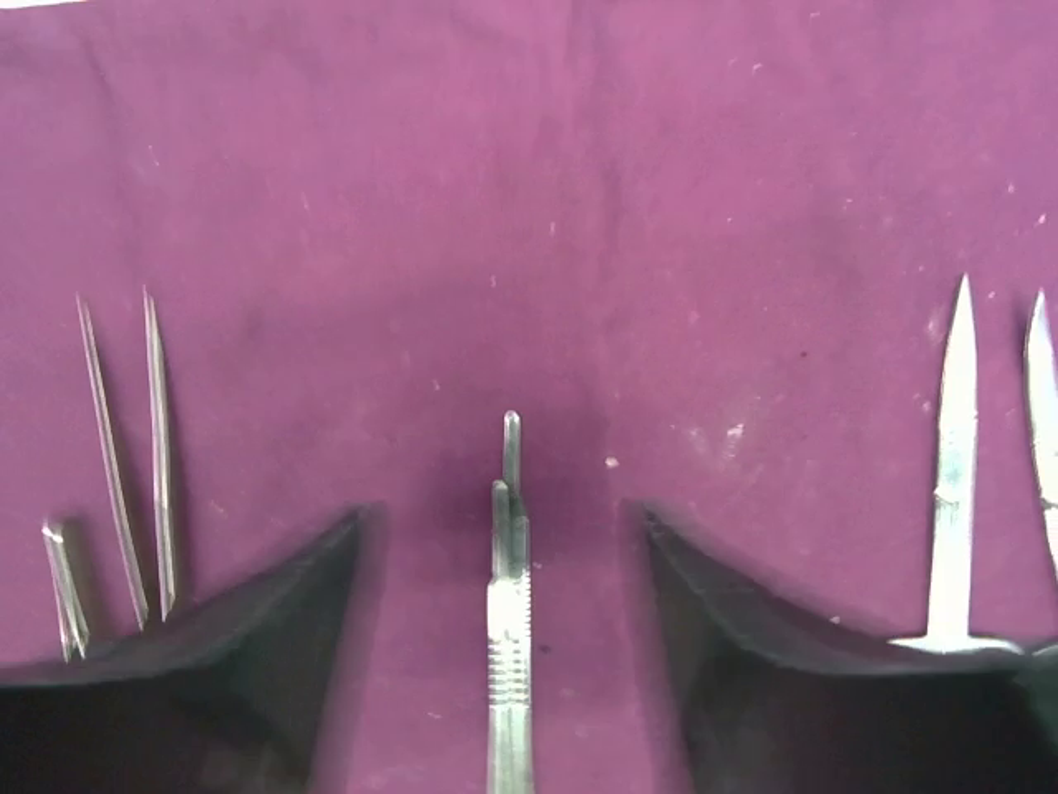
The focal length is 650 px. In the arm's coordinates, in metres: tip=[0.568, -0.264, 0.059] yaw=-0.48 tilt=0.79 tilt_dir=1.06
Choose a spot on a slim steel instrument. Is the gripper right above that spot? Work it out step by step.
Slim steel instrument: at (509, 629)
Spot straight below the gripper: (504, 483)
Error right in the picture ≈ 0.002 m
Error up in the picture ≈ -0.043 m
Picture right, in the arm's axes = (cos(yaw), sin(yaw)) = (cos(-0.48), sin(-0.48)) = (0.887, -0.462)
Picture up, in the arm's axes = (-sin(yaw), cos(yaw)) = (0.462, 0.887)
Move = error right × picture right + error up × picture up = 0.002 × (0.887, -0.462) + (-0.043) × (0.462, 0.887) = (-0.018, -0.039) m
New position = tip + move = (0.568, -0.264) + (-0.018, -0.039) = (0.550, -0.303) m
Length of the move = √((-0.018)² + (-0.039)²) = 0.043 m
Lined up (within 0.02 m)? 0.043 ≥ 0.02, so no
